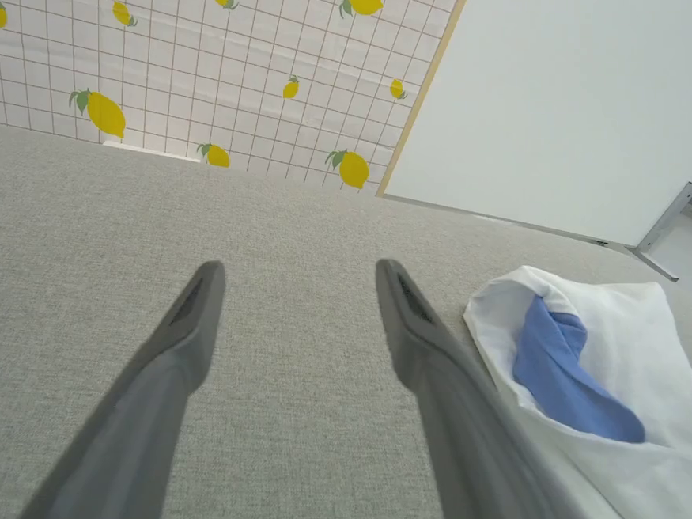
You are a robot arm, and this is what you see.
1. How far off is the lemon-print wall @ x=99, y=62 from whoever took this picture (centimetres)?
71.6 cm
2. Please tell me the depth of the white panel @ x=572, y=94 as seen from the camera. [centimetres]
116.6 cm
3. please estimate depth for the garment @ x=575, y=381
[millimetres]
240 mm
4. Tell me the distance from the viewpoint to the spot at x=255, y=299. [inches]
9.9 in
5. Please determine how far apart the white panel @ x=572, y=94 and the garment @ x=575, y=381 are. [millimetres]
1189 mm
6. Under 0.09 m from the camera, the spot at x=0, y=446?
No
